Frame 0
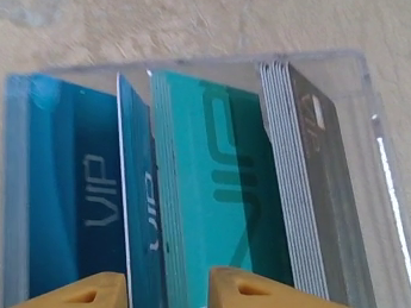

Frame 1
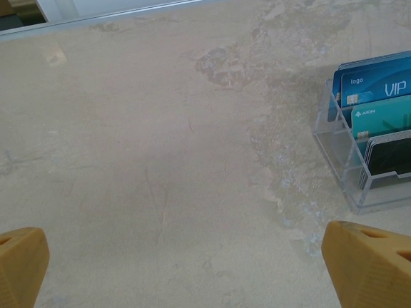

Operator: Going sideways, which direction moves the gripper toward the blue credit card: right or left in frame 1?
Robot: Right
